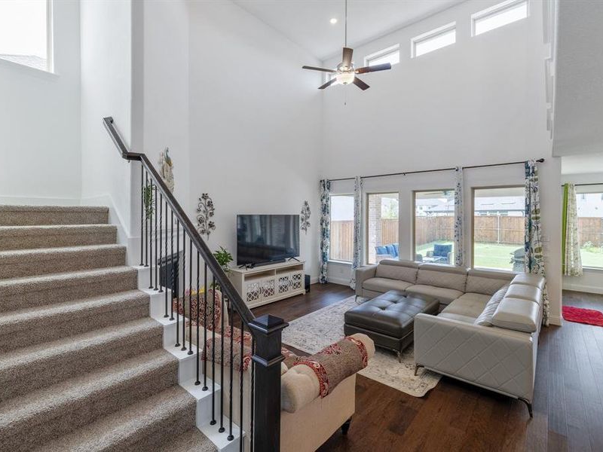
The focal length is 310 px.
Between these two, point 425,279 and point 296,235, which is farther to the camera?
point 296,235

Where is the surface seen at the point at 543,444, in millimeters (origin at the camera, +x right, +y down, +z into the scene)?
(1761, 1589, 2214)

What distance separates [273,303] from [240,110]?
11.7 ft

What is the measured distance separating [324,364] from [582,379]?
9.69 feet

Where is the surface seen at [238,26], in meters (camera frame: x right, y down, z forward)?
(-1.13, -3.59, 5.58)

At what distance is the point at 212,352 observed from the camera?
2.07m

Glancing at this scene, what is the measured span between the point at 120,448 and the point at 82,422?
280 mm

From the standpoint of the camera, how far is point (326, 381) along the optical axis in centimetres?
190

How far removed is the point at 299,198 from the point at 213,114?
2537mm

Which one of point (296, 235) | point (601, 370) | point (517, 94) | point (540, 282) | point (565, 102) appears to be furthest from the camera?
point (296, 235)

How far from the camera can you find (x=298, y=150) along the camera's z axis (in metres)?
6.87

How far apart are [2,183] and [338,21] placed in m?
5.87

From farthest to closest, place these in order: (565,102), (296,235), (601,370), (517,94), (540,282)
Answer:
(296,235), (517,94), (540,282), (601,370), (565,102)

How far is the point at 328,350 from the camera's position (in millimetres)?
2147

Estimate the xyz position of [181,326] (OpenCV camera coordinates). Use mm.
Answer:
(-947, 796, 2458)

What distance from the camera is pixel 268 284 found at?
563 centimetres

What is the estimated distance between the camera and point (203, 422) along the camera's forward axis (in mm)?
1955

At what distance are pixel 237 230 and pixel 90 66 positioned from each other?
9.67ft

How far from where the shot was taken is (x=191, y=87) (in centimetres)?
489

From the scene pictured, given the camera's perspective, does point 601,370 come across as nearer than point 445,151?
Yes

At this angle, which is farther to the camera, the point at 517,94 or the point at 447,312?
the point at 517,94

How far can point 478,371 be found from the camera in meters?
2.71

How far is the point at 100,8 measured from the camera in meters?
3.50
